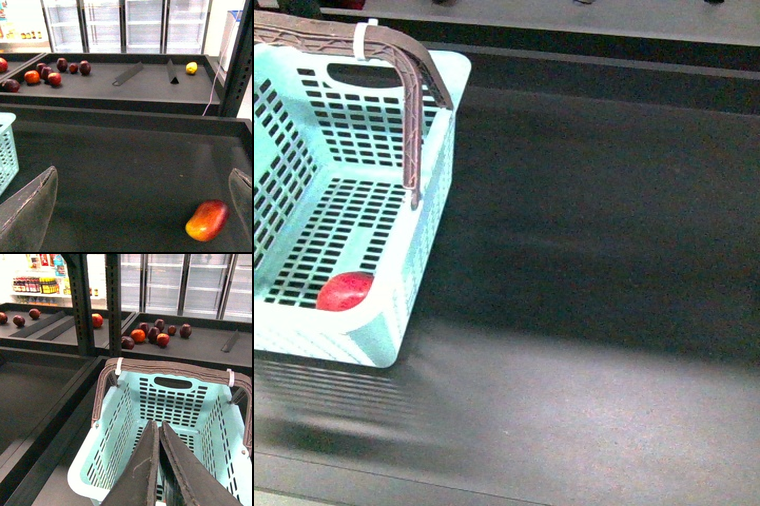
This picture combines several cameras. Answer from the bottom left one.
Between pixel (48,407) and the basket at (121,427), the lens is nearest to the basket at (121,427).
Relative to the camera, pixel (15,478) sits at a depth of 0.477 m.
Pixel (114,347) has a depth from the camera of 0.920 m.
Looking through the camera, pixel (77,309) is about 0.870 m away.
The estimated depth of pixel (207,452) from the camera is 0.508 m.
The 3D distance between the basket at (121,427) and pixel (48,407) comes to 0.250 m.
The picture puts pixel (107,438) at a depth of 0.446 m.
